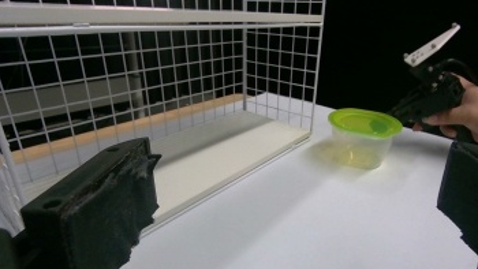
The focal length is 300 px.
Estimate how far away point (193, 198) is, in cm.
32.2
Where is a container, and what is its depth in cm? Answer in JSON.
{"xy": [365, 135], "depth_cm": 37.9}
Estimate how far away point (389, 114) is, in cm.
47.8
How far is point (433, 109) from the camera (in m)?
0.42
